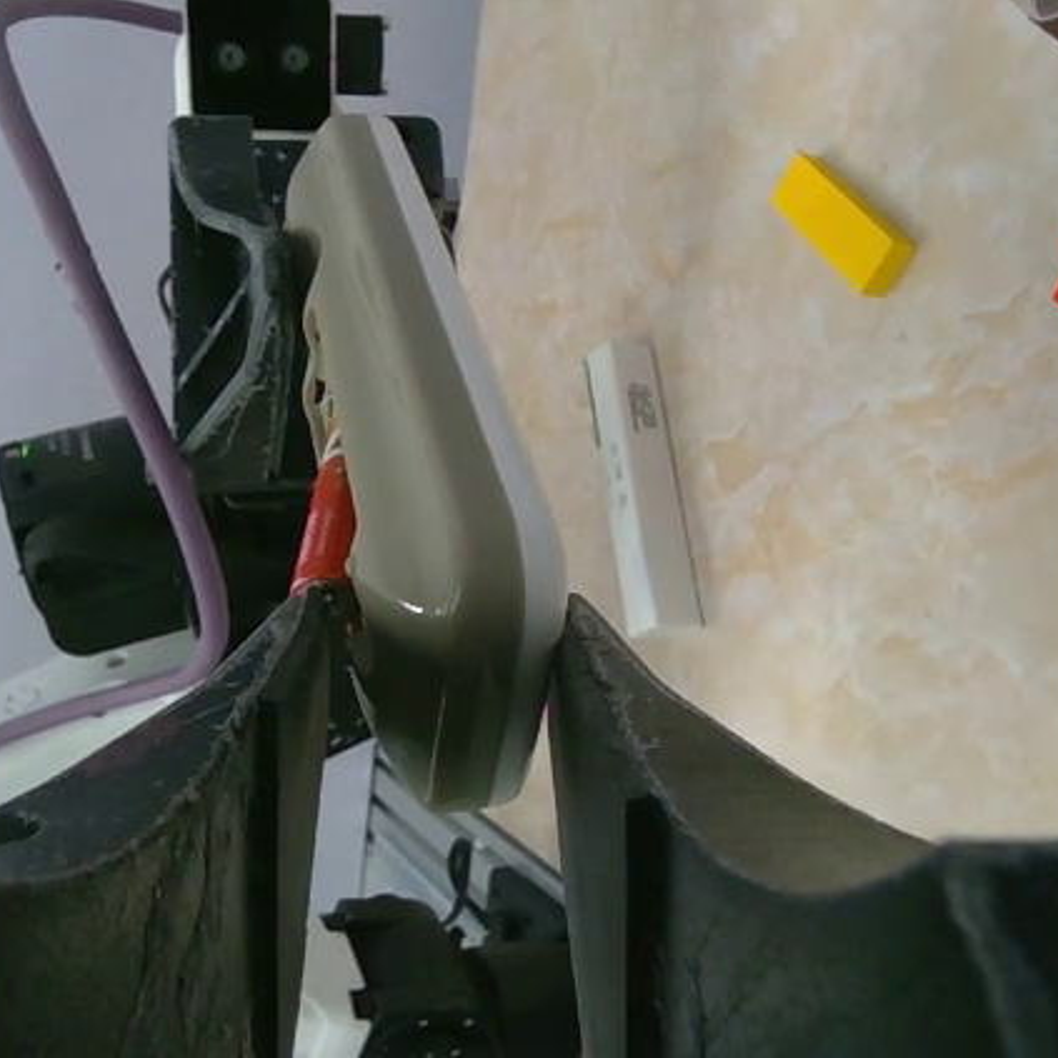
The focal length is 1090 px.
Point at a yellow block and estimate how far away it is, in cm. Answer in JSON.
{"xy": [841, 221], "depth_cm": 44.1}
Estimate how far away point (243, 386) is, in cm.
21.1
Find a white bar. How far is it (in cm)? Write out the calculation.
Pixel: (644, 483)
Edges: (617, 341), (665, 627)
Apparent size = √((665 - 617)² + (627 - 341)²) = 290 px
Real size ≈ 15.0 cm
Depth = focal length · real size / apparent size = 1090 · 15.0 / 290 = 56.4 cm
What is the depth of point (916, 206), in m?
0.42
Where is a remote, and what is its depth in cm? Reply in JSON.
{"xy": [421, 433], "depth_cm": 13.3}
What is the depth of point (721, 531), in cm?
51.4
